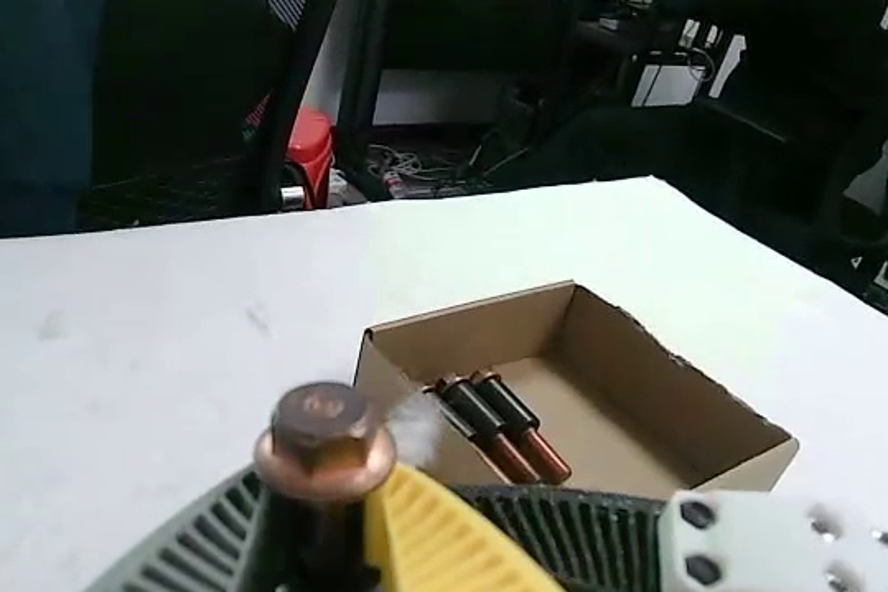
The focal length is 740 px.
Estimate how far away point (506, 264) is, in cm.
54.3
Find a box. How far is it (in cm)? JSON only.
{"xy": [643, 426], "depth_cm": 41.3}
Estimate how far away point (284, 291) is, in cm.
46.1
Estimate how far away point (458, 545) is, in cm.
9.3
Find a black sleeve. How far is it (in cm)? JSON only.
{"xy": [737, 0], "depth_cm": 144.8}
